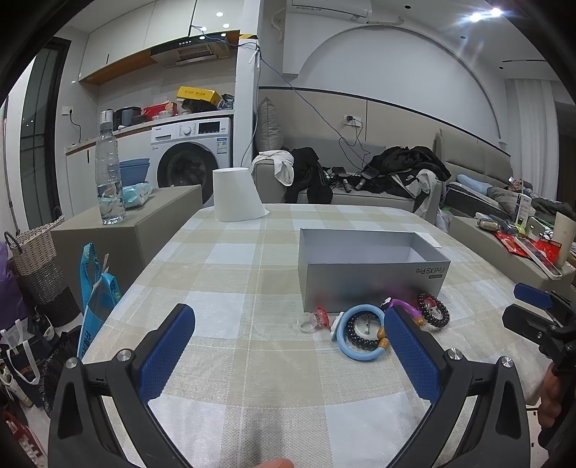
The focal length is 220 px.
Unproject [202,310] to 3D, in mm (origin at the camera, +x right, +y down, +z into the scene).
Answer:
(-97, 73, 231)

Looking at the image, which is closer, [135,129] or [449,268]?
[449,268]

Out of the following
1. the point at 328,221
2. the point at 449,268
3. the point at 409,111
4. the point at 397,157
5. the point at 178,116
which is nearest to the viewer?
the point at 449,268

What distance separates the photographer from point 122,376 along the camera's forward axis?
48mm

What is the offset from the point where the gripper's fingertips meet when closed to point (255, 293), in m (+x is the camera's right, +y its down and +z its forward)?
(-0.039, 0.024, 0.137)

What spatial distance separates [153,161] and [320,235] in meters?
1.516

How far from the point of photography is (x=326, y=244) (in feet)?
1.008

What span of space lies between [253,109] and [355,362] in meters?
1.539

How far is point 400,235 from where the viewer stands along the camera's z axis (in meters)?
0.307

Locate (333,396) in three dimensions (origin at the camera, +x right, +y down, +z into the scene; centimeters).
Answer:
(3.6, 11.9, 14.3)

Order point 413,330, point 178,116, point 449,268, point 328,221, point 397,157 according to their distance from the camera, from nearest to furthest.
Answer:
point 413,330 → point 449,268 → point 328,221 → point 178,116 → point 397,157

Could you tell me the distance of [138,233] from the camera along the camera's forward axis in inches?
14.08

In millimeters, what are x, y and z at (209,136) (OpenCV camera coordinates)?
(-517, -720, 1270)

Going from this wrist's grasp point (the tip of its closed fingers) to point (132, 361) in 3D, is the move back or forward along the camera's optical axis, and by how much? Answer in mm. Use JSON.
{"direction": "back", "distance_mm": 74}

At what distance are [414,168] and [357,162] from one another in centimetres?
55.5

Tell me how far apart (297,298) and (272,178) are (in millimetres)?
1085

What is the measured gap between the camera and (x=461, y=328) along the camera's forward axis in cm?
19.6

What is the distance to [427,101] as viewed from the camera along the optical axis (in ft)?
5.422

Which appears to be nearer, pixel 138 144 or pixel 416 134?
pixel 138 144

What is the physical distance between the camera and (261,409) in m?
0.131

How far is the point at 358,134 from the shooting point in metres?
1.812

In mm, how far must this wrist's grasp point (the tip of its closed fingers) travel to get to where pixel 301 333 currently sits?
96

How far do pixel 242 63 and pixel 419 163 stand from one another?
144.2cm

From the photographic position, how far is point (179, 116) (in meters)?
1.217

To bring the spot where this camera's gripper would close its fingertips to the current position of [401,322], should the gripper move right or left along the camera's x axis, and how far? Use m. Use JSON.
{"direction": "right", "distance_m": 0.052}

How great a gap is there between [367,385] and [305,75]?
220.8 centimetres

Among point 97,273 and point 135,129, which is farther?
point 135,129
